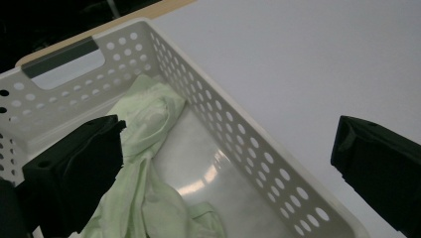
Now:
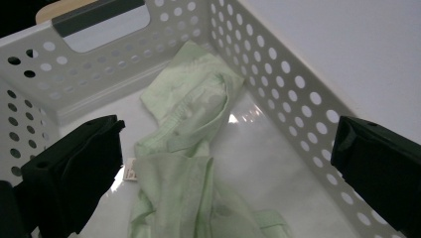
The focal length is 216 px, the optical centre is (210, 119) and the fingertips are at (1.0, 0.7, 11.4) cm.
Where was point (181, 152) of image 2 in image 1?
[125, 159]
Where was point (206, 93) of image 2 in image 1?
[149, 113]
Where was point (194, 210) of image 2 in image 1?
[129, 201]
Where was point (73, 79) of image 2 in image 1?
[41, 113]
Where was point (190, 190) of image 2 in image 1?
[128, 187]
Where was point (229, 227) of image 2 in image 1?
[157, 211]
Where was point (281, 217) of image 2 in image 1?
[211, 206]
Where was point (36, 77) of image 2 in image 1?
[7, 113]
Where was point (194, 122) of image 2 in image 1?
[137, 135]
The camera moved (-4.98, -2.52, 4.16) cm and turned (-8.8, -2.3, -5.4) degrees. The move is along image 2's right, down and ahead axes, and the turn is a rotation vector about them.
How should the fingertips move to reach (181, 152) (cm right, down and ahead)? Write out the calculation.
Same point in image 1: (125, 159)
Lens distortion: small
With the camera's turn undone = (125, 159) rotated by (8.8, 2.3, 5.4) degrees = (134, 118)
Shift in x = 134 - 181 = -47 px
Pixels from centre = 134 - 210 = -76 px
Depth = (focal length * move right - pixels from centre * move ahead) / shift = (216 * (-4.98) - (-76) * 4.16) / (-47) = (-1075.68 - (-316.16)) / (-47) = -759.52 / (-47) = 16.2 cm
Right of the camera = (x - centre x) * depth / focal length = (181 - 210) * 16.2 / 216 = -2.2 cm
Down from the camera = (y - centre y) * depth / focal length = (152 - 119) * 16.2 / 216 = 2.5 cm
From the fingertips = (right, down, depth) - fingertips = (-2.2, 2.5, 16.2) - (1.0, 0.7, 11.4) = (-3.2, 1.8, 4.8) cm
If I closed now, would that point be between the fingertips? no
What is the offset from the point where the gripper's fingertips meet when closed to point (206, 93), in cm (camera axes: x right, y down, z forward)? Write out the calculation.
Same point in image 1: (149, 113)
Lens distortion: small
With the camera's turn undone = (149, 113) rotated by (8.8, 2.3, 5.4) degrees = (160, 74)
Shift in x = 160 - 206 = -46 px
Pixels from centre = 160 - 210 = -50 px
Depth = (focal length * move right - pixels from centre * move ahead) / shift = (216 * (-4.98) - (-50) * 4.16) / (-46) = (-1075.68 - (-208)) / (-46) = -867.68 / (-46) = 18.9 cm
Right of the camera = (x - centre x) * depth / focal length = (206 - 210) * 18.9 / 216 = -0.3 cm
Down from the camera = (y - centre y) * depth / focal length = (93 - 119) * 18.9 / 216 = -2.3 cm
From the fingertips = (right, down, depth) - fingertips = (-0.3, -2.3, 18.9) - (1.0, 0.7, 11.4) = (-1.3, -3.0, 7.5) cm
If I closed now, would that point be between the fingertips? no
